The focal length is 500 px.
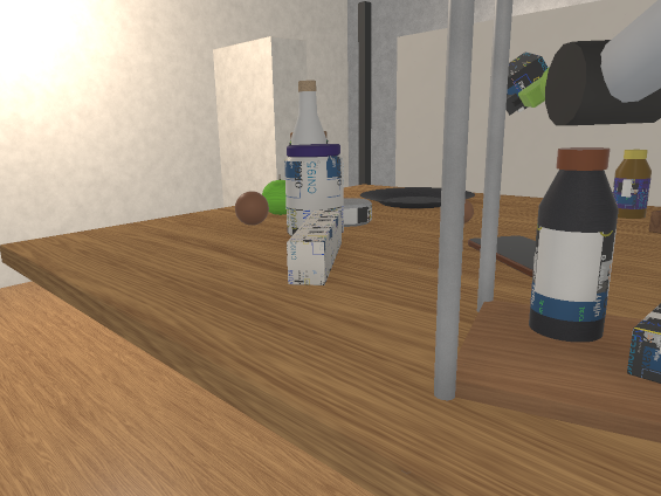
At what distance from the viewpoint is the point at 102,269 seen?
1.911 feet

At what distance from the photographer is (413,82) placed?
1.377 m

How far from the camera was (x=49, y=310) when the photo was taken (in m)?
2.275

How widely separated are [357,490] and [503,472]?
1.014m

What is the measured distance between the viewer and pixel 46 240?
74.6cm

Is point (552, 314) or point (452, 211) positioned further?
point (552, 314)

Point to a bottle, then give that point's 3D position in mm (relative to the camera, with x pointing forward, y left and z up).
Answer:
(575, 248), at (341, -158, 0)

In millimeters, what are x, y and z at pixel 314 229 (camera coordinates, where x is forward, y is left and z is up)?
(563, 20, 21)

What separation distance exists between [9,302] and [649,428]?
9.099ft

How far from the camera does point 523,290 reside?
1.620 feet

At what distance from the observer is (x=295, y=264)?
20.17 inches

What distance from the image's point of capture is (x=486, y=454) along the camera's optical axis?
0.254 m

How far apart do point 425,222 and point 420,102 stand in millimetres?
660

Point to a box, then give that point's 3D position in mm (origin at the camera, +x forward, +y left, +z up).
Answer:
[314, 248], at (506, 18, 0)

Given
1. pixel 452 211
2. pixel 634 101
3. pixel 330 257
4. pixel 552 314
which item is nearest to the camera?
pixel 452 211

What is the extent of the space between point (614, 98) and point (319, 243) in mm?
415

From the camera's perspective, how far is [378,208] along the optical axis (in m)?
0.965

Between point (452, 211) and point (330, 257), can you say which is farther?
point (330, 257)

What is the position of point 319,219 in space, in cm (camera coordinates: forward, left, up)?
(62.4, 1.4, 3.6)
